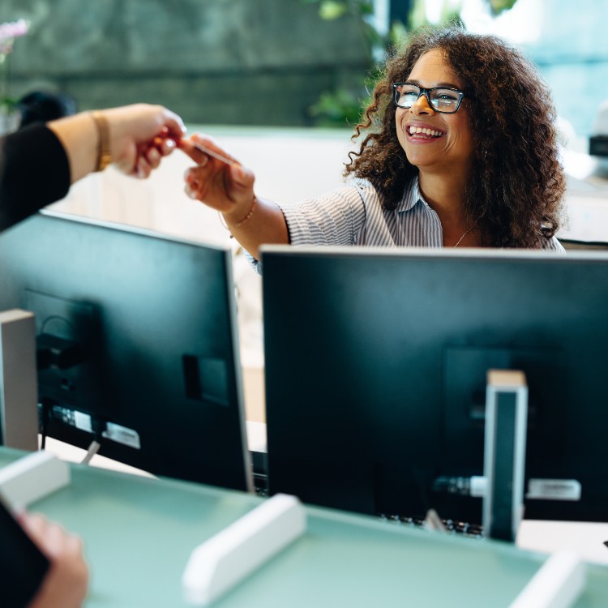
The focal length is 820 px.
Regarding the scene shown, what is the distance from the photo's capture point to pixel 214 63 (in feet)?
13.9

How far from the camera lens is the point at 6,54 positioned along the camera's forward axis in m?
4.18

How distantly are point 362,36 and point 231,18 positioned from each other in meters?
0.70

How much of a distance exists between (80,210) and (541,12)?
2.19 metres

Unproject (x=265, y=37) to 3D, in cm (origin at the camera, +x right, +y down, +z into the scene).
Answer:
(-19, -133, 411)

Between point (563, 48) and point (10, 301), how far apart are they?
9.52 ft

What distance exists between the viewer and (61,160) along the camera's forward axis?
1083 mm

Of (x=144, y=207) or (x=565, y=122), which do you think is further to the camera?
(x=144, y=207)

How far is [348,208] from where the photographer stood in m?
1.93

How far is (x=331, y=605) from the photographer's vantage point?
3.08 ft

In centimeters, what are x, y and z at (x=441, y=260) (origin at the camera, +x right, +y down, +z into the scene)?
(17, -5, 101)

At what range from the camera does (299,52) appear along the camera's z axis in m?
4.07

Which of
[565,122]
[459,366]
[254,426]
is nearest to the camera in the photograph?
[459,366]

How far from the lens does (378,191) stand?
1.99 m

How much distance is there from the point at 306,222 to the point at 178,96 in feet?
9.10

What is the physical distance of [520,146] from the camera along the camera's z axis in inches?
75.7

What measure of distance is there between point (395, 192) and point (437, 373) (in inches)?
39.3

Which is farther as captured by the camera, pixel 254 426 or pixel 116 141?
pixel 254 426

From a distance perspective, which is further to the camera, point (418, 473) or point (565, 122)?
point (565, 122)

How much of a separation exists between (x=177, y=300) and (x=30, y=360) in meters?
0.32

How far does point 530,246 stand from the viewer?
1934mm

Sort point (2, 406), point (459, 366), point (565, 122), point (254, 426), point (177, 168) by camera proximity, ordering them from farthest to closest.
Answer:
point (177, 168), point (565, 122), point (254, 426), point (2, 406), point (459, 366)

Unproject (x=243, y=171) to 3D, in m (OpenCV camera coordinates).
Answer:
(-0.12, -0.26, 1.62)
